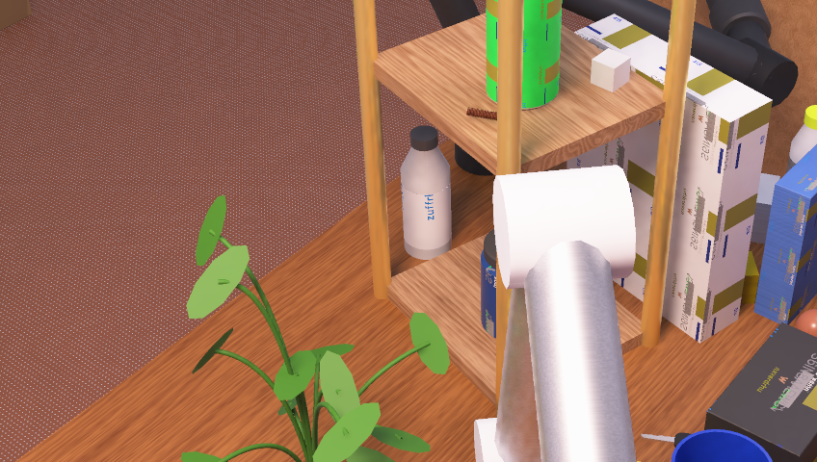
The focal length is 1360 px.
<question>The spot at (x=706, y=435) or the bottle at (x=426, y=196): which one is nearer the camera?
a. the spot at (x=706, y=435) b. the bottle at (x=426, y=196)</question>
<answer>a</answer>
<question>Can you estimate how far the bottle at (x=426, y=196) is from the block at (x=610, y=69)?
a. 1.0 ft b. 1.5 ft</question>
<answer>a</answer>
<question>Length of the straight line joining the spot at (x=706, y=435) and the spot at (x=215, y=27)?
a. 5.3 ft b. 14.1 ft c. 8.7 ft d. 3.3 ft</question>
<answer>c</answer>
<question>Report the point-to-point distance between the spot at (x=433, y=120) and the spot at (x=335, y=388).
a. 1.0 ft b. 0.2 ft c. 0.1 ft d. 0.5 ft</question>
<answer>a</answer>
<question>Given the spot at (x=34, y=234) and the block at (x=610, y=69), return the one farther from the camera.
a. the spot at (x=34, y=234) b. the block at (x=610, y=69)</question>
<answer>a</answer>
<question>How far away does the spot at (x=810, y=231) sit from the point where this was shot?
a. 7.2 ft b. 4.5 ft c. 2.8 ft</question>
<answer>b</answer>
